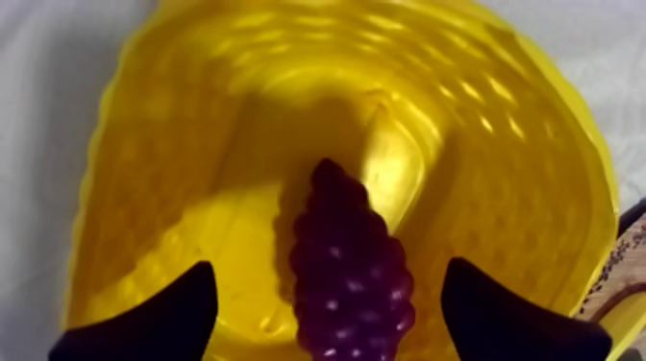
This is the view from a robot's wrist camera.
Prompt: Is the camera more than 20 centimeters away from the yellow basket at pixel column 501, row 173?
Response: no

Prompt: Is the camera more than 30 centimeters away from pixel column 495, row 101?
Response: no

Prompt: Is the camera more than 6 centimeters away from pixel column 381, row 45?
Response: yes

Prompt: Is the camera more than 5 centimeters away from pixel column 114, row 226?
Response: yes

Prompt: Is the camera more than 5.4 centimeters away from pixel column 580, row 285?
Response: yes

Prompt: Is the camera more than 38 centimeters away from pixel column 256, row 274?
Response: no

